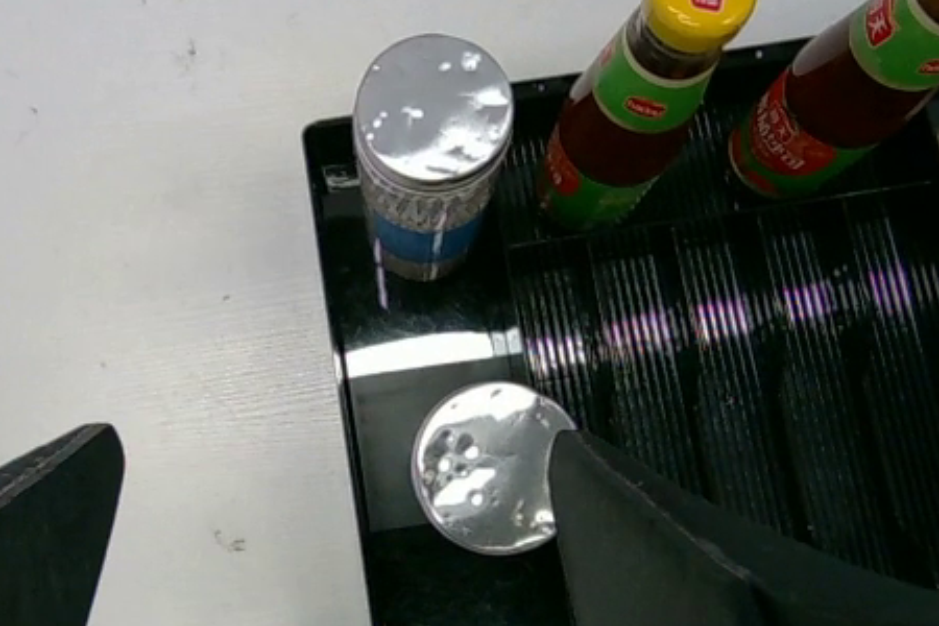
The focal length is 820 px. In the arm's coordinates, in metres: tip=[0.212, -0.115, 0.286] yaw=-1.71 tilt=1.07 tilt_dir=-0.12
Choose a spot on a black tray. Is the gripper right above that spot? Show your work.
Black tray: pixel (787, 357)
Spot straight below the gripper: (368, 480)
Gap right in the picture ≈ 0.213 m
Gap up in the picture ≈ 0.063 m
Picture right, in the arm's axes = (cos(yaw), sin(yaw)) = (cos(-1.71), sin(-1.71)) = (-0.139, -0.990)
Picture up, in the arm's axes = (-sin(yaw), cos(yaw)) = (0.990, -0.139)
Move = gap right · picture right + gap up · picture up = 0.213 · (-0.139, -0.990) + 0.063 · (0.990, -0.139) = (0.033, -0.220) m
Goal = tip + move = (0.212, -0.115) + (0.033, -0.220) = (0.245, -0.335) m
Length of the move = √(0.033² + (-0.220)²) = 0.222 m
Lined up (within 0.02 m)? 0.222 ≥ 0.02, so no
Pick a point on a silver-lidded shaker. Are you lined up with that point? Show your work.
Silver-lidded shaker: pixel (430, 119)
Spot straight below the gripper: (368, 480)
Gap right in the picture ≈ 0.024 m
Gap up in the picture ≈ 0.124 m
Picture right, in the arm's axes = (cos(yaw), sin(yaw)) = (cos(-1.71), sin(-1.71)) = (-0.139, -0.990)
Picture up, in the arm's axes = (-sin(yaw), cos(yaw)) = (0.990, -0.139)
Move = gap right · picture right + gap up · picture up = 0.024 · (-0.139, -0.990) + 0.124 · (0.990, -0.139) = (0.119, -0.041) m
Goal = tip + move = (0.212, -0.115) + (0.119, -0.041) = (0.331, -0.156) m
Length of the move = √(0.119² + (-0.041)²) = 0.126 m
Lined up (within 0.02 m)? 0.126 ≥ 0.02, so no
